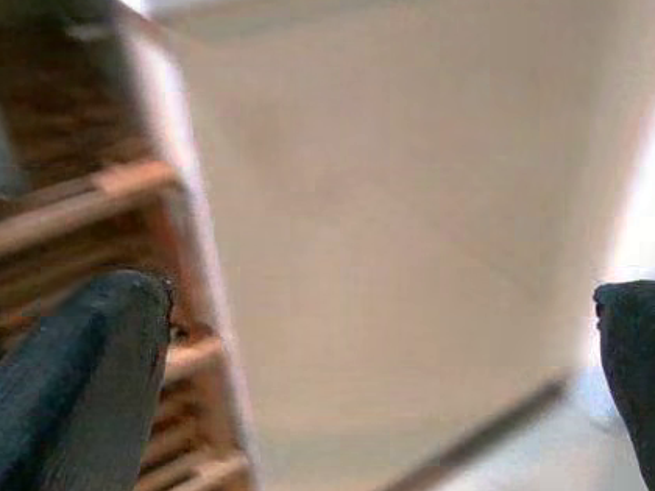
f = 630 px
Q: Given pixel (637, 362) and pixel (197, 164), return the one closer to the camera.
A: Pixel (637, 362)
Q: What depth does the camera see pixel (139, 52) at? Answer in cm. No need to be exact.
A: 43 cm
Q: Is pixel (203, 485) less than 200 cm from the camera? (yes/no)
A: Yes
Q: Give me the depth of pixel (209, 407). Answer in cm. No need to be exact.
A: 64 cm
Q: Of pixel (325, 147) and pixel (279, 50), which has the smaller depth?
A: Pixel (279, 50)
